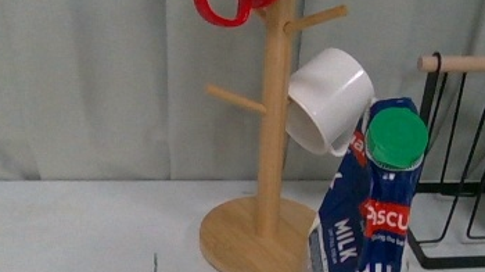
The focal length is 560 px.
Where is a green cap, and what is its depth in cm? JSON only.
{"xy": [398, 132], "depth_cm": 27.7}
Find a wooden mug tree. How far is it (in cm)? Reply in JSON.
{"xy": [254, 236], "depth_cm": 51.7}
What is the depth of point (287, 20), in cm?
41.1
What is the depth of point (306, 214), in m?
0.551
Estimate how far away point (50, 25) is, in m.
0.489
